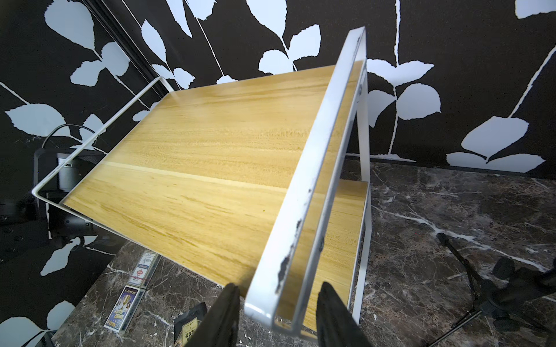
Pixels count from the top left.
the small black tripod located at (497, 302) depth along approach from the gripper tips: 8.9 cm
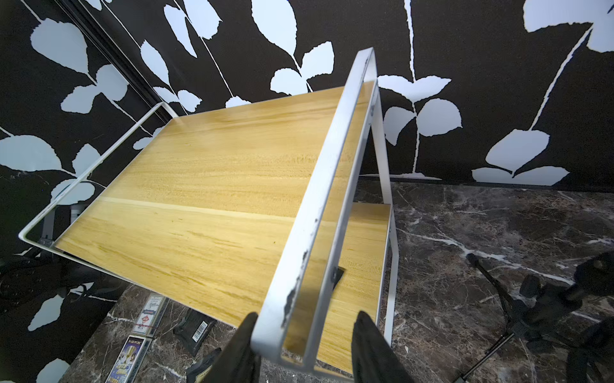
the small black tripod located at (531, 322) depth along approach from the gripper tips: 9.9 cm
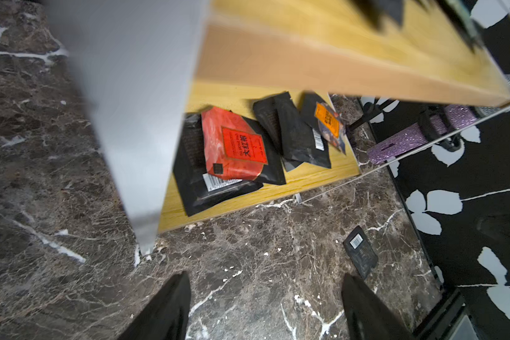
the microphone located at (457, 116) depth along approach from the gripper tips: 26.8 cm
